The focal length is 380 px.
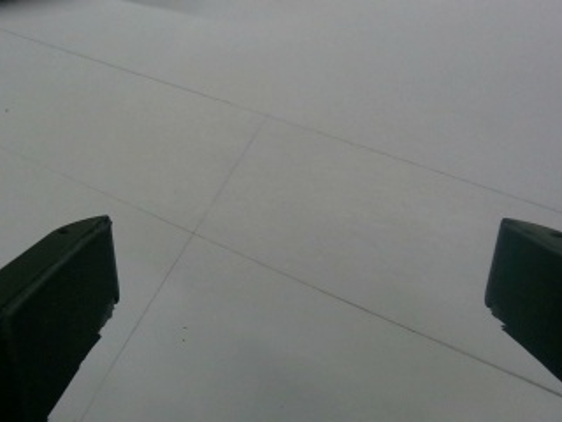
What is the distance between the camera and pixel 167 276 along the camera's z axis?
200 millimetres

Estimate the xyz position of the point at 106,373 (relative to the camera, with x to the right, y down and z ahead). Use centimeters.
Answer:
(-8.4, 7.8, 17.9)

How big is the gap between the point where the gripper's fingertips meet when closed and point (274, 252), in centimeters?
9.4

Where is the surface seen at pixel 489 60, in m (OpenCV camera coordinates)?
(0.142, -0.102, 0.265)

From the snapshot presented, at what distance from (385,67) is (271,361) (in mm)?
205

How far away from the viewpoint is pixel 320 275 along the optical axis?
199 mm

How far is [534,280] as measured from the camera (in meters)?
0.078

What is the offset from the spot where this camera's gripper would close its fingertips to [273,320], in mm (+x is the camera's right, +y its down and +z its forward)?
(-8, 48, 76)

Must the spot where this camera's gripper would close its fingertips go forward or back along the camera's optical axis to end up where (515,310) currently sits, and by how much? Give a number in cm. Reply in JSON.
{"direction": "back", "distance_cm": 2.9}

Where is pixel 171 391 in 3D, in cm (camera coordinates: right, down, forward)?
(-5.1, 8.4, 17.5)

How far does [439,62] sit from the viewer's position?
26.6 centimetres

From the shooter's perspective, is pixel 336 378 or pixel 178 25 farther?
pixel 178 25

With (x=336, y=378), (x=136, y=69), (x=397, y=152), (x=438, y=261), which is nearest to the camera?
(x=336, y=378)

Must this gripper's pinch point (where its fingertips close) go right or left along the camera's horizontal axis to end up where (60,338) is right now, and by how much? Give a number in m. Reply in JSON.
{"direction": "left", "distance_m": 0.045}

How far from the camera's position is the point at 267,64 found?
0.271m

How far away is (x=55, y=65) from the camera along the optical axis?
0.279 metres

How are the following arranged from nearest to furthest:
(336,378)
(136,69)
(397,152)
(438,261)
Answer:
1. (336,378)
2. (438,261)
3. (397,152)
4. (136,69)

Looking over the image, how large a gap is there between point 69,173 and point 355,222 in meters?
0.178

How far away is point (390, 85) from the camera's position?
0.257 m

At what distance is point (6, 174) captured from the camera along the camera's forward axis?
9.21 inches

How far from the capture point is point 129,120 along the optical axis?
251 millimetres

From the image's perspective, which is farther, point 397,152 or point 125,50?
point 125,50

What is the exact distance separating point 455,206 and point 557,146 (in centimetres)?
7.7

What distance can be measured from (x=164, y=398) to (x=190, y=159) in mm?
134

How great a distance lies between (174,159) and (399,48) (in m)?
0.176

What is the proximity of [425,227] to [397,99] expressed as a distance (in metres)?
0.092

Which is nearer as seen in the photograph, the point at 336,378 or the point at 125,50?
the point at 336,378
